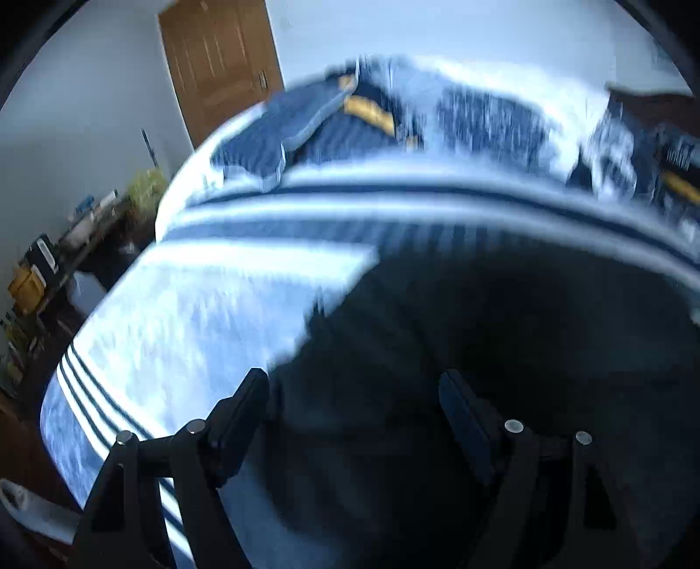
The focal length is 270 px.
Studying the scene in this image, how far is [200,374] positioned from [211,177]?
76.7 cm

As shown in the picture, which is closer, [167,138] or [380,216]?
[380,216]

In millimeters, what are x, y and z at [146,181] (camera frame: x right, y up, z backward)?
(-1103, 650, -1026)

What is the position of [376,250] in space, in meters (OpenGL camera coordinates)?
(0.035, 0.068, -0.347)

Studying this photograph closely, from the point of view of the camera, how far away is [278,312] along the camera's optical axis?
0.963ft

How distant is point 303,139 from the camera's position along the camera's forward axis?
2.060ft

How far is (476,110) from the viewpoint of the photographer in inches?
20.38

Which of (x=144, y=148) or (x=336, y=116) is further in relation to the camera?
(x=144, y=148)

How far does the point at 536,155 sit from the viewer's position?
0.50 meters

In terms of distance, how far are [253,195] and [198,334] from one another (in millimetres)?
419

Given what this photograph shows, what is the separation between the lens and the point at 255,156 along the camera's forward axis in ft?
2.04

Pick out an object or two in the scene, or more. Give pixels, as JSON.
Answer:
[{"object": "brown wooden door", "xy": [219, 61]}, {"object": "cluttered side table", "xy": [48, 263]}, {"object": "large dark garment", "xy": [482, 351]}]

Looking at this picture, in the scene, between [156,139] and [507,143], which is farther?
[156,139]

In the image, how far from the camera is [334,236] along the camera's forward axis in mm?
387

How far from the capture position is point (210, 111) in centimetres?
154.8

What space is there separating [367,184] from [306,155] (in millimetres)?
299

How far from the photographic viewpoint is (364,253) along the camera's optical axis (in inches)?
13.55

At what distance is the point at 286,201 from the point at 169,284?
28.0 cm
